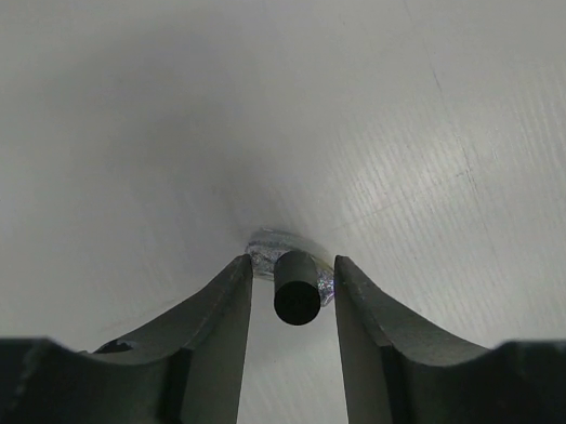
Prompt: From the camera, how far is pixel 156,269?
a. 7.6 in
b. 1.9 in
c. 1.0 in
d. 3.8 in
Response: a. 7.6 in

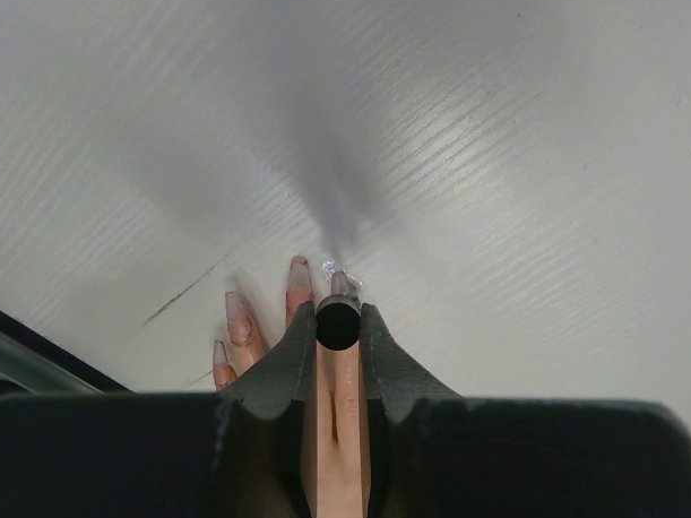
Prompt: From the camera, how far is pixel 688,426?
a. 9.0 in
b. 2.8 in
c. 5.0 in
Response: a. 9.0 in

